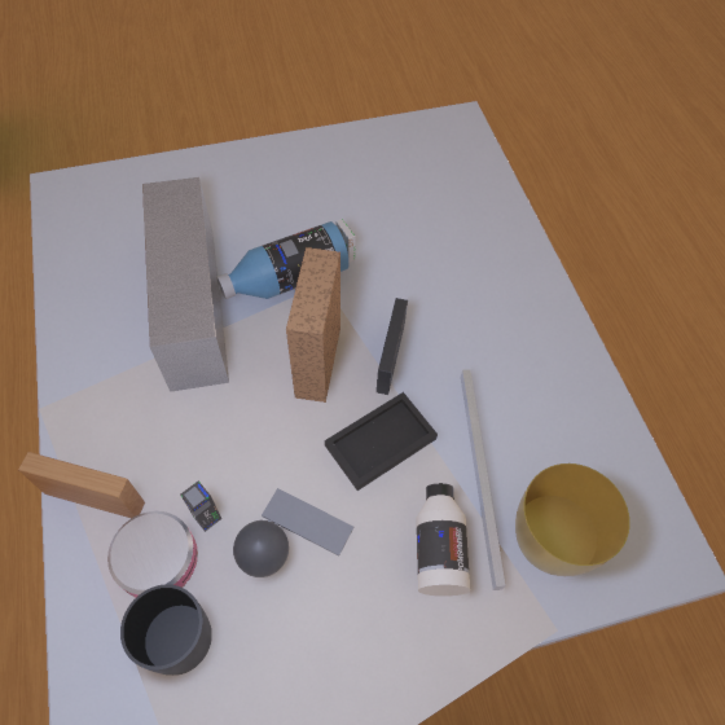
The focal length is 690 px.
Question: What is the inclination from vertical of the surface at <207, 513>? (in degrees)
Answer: 0

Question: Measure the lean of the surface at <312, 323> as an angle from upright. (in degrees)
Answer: 90

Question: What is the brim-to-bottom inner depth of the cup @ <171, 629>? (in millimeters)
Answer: 68

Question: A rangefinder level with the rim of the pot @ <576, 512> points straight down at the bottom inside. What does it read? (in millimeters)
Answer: 73

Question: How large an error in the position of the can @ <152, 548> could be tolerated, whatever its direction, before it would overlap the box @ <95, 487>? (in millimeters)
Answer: 8

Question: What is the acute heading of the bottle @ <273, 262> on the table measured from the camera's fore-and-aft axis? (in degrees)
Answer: 61

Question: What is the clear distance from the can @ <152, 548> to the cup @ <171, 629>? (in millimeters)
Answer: 5

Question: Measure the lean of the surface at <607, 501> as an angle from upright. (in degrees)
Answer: 4

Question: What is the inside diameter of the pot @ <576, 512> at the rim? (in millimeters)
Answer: 102

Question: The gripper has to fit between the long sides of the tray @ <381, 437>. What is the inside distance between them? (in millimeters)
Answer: 53

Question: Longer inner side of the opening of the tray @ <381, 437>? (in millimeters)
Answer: 98

